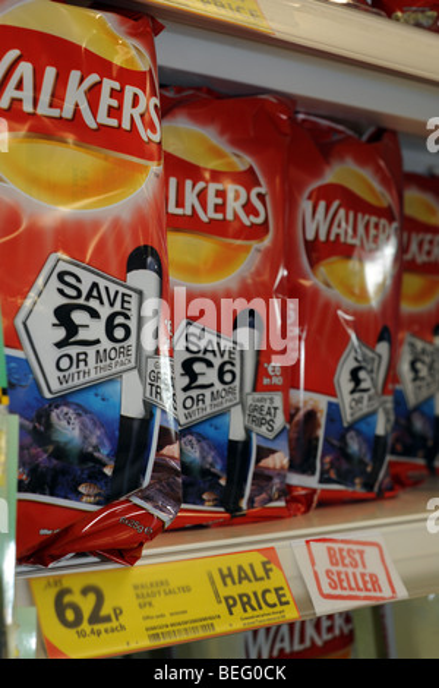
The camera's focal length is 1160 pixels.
Q: Depth estimate for the walkers crisp packet at x=230, y=303, please.
(1) 338 millimetres (2) 521 millimetres (3) 803 millimetres (4) 1237 millimetres
A: 3
Q: Which object, the walkers crisp packet at x=230, y=303 or the price tag holder at x=160, y=603, has the longer longest side?
(1) the walkers crisp packet (2) the price tag holder
A: 1
